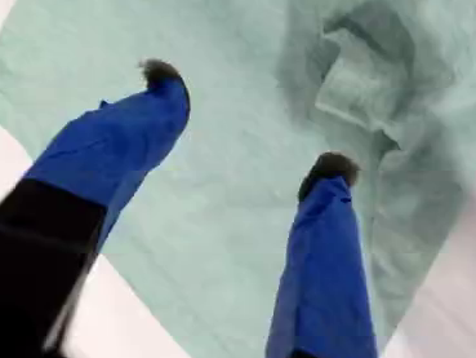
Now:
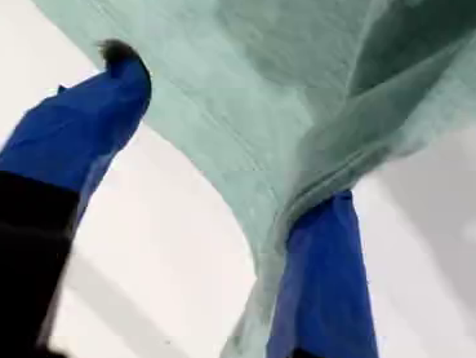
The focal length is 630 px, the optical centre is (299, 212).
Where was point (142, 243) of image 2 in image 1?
[100, 314]
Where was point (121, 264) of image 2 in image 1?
[85, 335]
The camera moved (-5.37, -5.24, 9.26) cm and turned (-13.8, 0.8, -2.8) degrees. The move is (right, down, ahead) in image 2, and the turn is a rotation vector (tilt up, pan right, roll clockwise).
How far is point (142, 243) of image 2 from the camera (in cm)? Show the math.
Match in image 1: (100, 314)
Lens distortion: small
With the camera's turn undone = (100, 314) rotated by (13.8, -0.8, 2.8) degrees = (91, 151)
Disparity in y = 151 - 243 = -92 px
Pixels from centre = 151 - 212 = -61 px
Depth = (focal length · move down - pixels from centre · move ahead) / disparity = (630 · (-5.24) - (-61) · 9.26) / (-92) = (-3301.2 - (-564.86)) / (-92) = -2736.34 / (-92) = 29.7 cm
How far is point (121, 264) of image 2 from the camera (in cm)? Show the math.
Match in image 1: (85, 335)
Lens distortion: small
With the camera's turn undone = (85, 335) rotated by (13.8, -0.8, 2.8) degrees = (77, 171)
Disparity in y = 171 - 264 = -93 px
Pixels from centre = 171 - 212 = -41 px
Depth = (focal length · move down - pixels from centre · move ahead) / disparity = (630 · (-5.24) - (-41) · 9.26) / (-93) = (-3301.2 - (-379.66)) / (-93) = -2921.54 / (-93) = 31.4 cm
